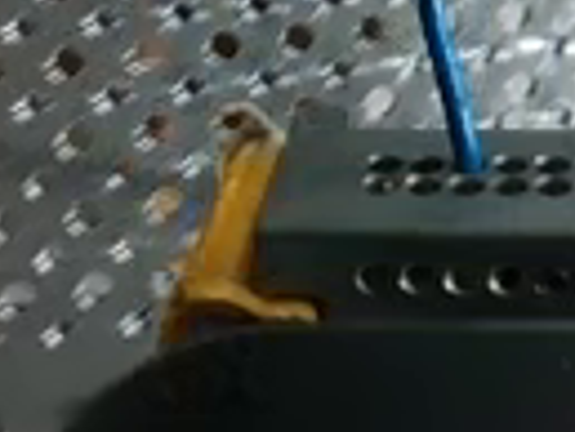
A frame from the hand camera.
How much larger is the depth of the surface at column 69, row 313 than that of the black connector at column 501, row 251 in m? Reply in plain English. The distance from the camera to the surface at column 69, row 313 minus the distance to the black connector at column 501, row 251 comes out to 0.259 m.
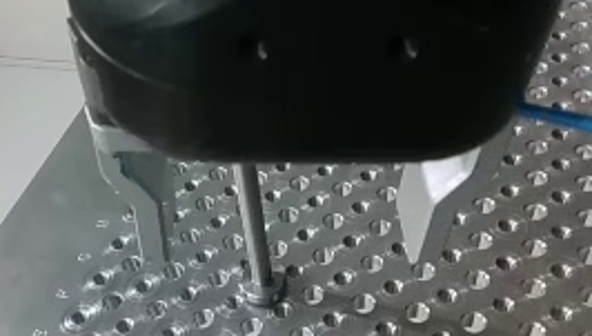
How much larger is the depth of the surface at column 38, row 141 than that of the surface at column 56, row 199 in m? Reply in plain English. The distance from the camera to the surface at column 38, row 141 minus the distance to the surface at column 56, row 199 comes out to 1.125 m.
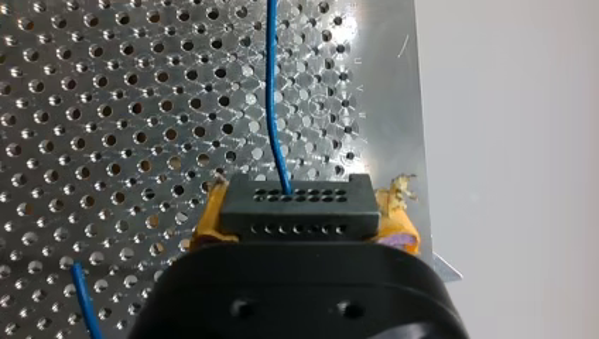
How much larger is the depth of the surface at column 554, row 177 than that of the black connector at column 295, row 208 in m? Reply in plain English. The distance from the camera to the surface at column 554, row 177 minus the distance to the black connector at column 295, row 208 comes out to 0.253 m.
